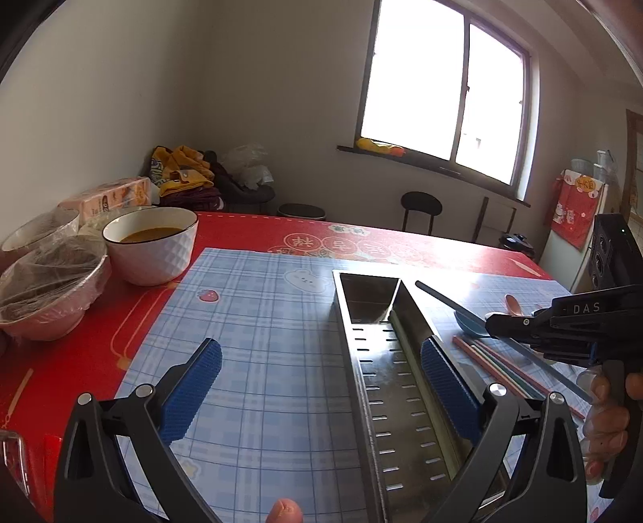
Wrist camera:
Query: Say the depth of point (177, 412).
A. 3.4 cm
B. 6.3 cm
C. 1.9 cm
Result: B
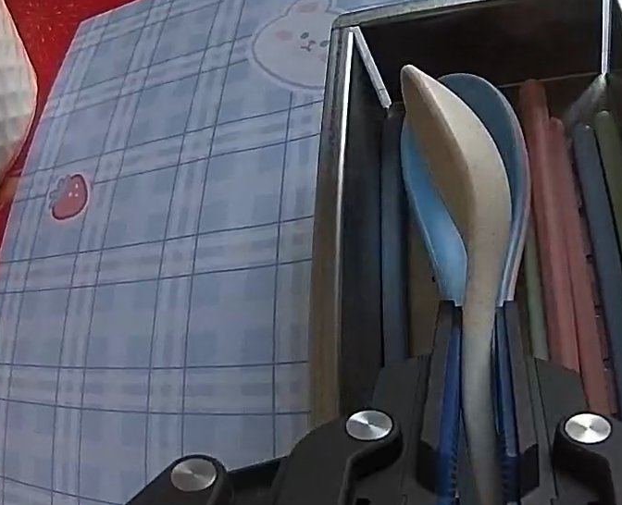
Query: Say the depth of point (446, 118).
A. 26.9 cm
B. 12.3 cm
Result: B
